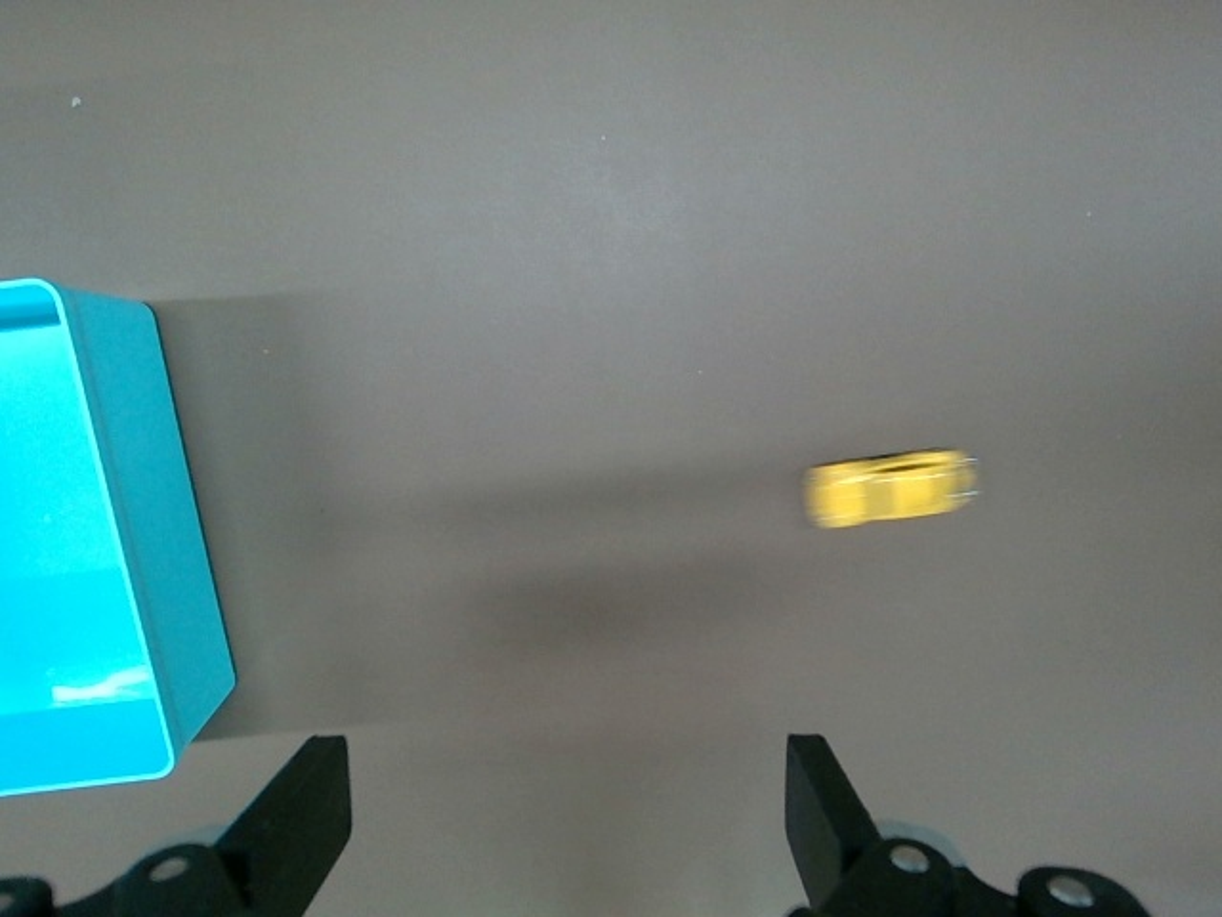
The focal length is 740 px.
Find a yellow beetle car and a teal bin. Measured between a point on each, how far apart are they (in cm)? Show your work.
Yellow beetle car: at (927, 482), depth ≈ 53.8 cm
Teal bin: at (117, 667), depth ≈ 57.7 cm
Gap across the image ≈ 63.7 cm
Depth gap = 57.7 - 53.8 = 3.9 cm
Total distance = sqrt(gap across the image^2 + depth gap^2) = sqrt(63.7^2 + 3.9^2) = 63.8 cm
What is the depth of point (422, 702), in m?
0.58
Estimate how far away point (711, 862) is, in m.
0.61
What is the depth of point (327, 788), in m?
0.14
